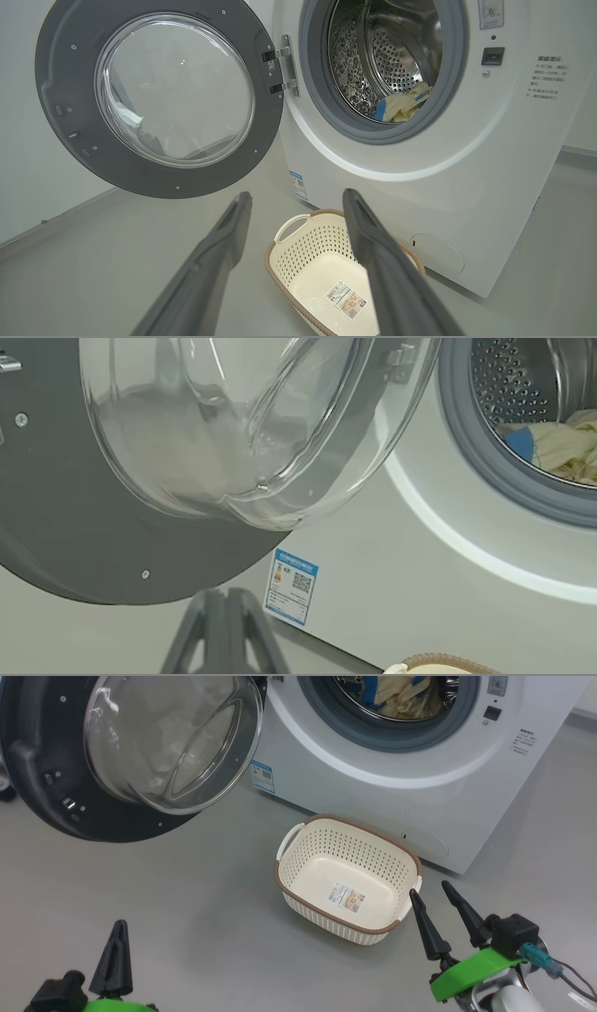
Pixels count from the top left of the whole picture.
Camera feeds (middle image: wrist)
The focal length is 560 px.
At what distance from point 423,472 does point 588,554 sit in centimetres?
18.0

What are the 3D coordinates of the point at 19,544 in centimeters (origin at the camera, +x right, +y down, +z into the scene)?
(-15.9, 2.2, 29.6)

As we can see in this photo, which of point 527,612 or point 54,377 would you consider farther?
point 527,612

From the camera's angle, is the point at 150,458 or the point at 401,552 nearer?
the point at 150,458

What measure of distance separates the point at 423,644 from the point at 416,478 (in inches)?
8.44

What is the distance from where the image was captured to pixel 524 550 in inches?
24.31

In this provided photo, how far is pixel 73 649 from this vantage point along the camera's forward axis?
710mm

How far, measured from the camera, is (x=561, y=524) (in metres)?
0.594

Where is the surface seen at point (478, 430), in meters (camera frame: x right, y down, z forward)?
(0.182, -0.076, 0.591)

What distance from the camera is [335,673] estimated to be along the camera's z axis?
2.507ft

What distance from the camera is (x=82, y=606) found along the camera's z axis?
78.6 cm

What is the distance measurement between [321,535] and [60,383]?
472mm

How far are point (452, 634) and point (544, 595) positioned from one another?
11.6cm

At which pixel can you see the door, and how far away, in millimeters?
[7, 469], 270 millimeters

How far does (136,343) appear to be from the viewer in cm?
28.0

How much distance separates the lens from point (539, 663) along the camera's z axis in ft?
2.095

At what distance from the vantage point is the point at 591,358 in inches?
29.44
